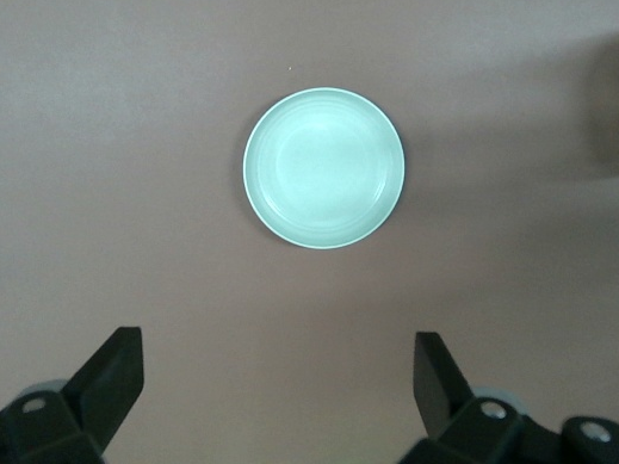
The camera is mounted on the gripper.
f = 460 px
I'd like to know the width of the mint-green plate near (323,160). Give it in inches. 7.2 in
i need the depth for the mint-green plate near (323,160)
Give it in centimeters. 54.5 cm
